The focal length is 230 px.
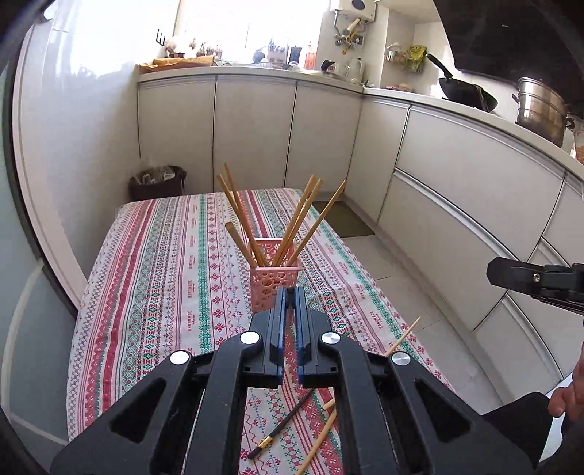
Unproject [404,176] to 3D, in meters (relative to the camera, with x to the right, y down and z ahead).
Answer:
(0.501, -0.279, 0.886)

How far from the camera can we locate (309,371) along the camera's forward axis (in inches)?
2.54

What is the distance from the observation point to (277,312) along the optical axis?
99mm

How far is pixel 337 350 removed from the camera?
69mm

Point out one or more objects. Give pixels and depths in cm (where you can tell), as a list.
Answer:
- table (153, 292): 34.1 cm
- dark bin (157, 186): 77.8 cm
- pink perforated holder (275, 289)

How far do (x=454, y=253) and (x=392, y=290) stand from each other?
0.302 meters

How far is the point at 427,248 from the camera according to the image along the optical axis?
805mm

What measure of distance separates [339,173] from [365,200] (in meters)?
0.250

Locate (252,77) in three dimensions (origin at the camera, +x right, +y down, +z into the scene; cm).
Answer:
(-18.4, -76.0, 85.2)

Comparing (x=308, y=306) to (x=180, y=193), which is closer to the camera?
(x=308, y=306)

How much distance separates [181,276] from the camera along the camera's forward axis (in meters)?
0.384

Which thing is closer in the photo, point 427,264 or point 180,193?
point 427,264

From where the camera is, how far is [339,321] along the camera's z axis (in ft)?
1.153

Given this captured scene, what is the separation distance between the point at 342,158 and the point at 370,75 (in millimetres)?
771

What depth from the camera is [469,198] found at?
0.582m

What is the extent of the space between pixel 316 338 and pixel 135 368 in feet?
1.008

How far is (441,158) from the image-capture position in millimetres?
675

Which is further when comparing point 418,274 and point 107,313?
point 418,274
